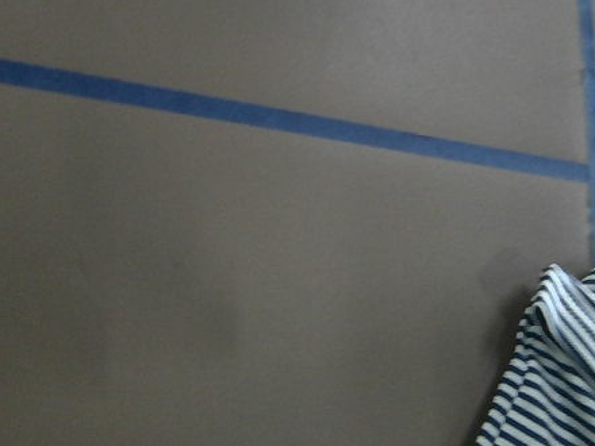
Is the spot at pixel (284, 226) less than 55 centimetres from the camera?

Yep.

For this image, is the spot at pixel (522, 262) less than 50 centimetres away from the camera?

Yep.

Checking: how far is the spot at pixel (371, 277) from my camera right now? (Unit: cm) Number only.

26.9

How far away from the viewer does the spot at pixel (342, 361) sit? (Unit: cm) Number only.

26.0

